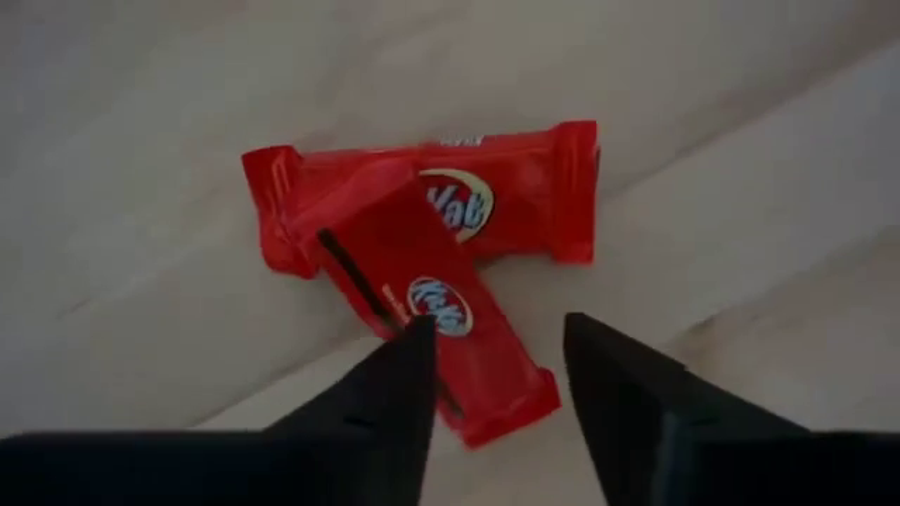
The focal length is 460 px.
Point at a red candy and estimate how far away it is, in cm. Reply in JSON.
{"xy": [370, 232], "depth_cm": 10.5}
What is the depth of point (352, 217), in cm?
10.4
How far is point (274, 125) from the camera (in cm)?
13.0
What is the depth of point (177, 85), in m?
0.128
